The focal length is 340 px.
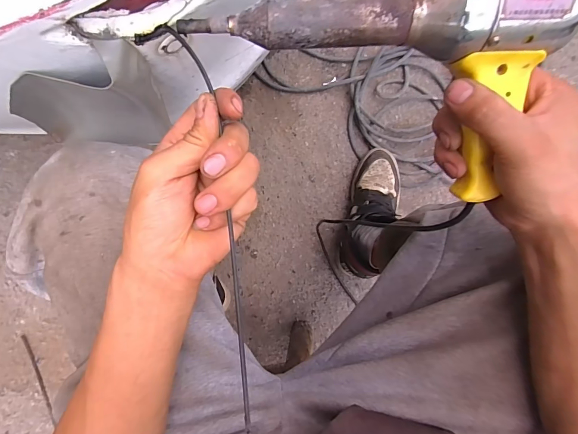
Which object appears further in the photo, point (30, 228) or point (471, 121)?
point (30, 228)

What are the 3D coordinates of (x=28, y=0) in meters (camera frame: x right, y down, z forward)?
(-0.130, -0.108, 0.153)

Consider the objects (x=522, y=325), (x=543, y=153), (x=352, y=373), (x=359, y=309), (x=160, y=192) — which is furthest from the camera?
(x=359, y=309)

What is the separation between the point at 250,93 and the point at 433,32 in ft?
1.992

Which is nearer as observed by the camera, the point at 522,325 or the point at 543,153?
the point at 543,153

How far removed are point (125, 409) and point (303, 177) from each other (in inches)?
23.42

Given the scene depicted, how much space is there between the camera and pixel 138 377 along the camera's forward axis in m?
0.224

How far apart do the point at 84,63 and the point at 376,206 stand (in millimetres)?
557

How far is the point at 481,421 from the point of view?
1.028ft

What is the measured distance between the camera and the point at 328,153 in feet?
2.480

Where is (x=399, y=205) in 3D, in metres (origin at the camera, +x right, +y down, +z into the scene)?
(0.230, -0.028, 0.749)

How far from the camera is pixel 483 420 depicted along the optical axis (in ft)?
1.027

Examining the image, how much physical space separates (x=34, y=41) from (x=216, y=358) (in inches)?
11.86

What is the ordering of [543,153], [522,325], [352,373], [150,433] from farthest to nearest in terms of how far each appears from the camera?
[352,373] > [522,325] > [150,433] > [543,153]

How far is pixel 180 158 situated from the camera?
201mm

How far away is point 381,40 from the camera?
0.217 m

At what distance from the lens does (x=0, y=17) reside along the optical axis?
15.7 centimetres

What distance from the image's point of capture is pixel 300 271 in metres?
0.765

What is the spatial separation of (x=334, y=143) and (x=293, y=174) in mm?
114

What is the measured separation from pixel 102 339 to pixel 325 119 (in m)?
0.644

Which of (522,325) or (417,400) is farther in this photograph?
(417,400)

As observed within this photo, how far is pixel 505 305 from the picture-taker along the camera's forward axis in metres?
0.312

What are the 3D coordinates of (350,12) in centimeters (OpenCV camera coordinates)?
(3.6, -12.4, 20.4)
